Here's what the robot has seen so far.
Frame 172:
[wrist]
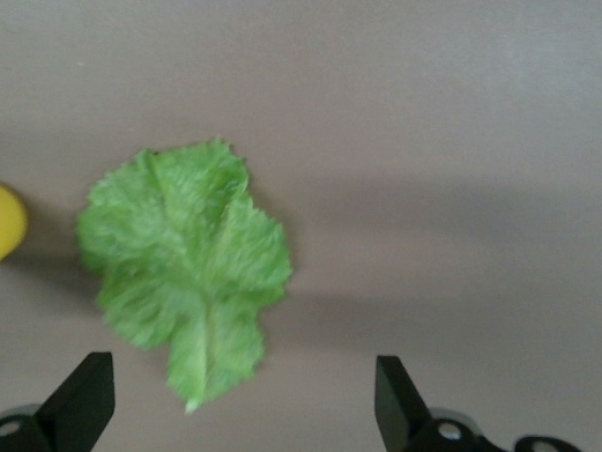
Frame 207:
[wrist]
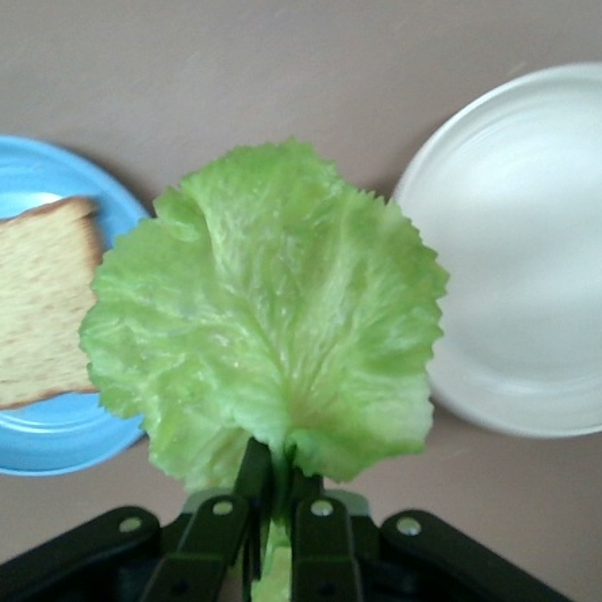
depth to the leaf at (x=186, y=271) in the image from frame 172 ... 25 cm
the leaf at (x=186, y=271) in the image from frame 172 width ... 11 cm
